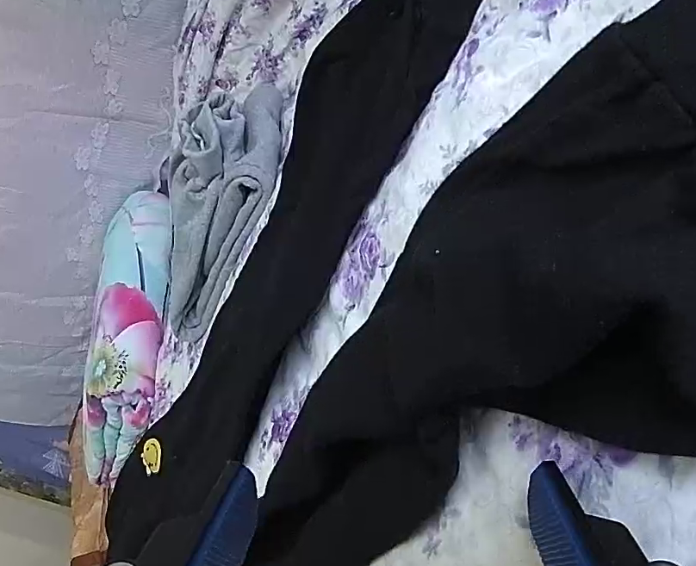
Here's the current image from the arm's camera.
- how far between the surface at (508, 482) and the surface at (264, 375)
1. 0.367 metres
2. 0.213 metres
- 2.
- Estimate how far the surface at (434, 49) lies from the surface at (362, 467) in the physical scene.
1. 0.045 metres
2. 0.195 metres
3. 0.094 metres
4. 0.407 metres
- 2.
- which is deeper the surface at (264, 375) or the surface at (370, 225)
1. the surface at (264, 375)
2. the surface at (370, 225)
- 1.
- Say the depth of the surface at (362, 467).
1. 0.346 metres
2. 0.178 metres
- 2.
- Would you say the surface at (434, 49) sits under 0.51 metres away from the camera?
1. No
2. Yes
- 2.
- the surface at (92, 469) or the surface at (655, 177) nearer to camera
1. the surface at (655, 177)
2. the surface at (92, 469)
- 1.
